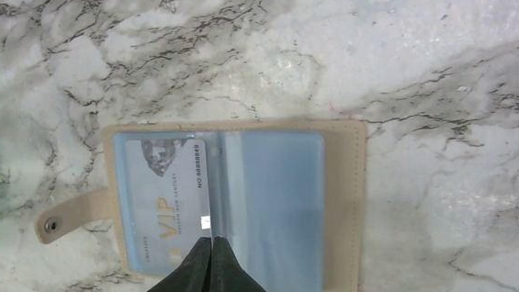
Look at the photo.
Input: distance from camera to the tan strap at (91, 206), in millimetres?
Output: 247 mm
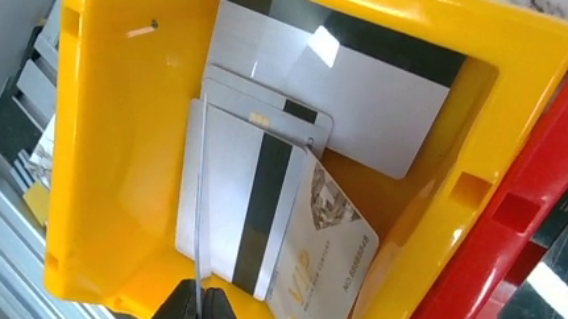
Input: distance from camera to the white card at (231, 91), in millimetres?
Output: 199 mm
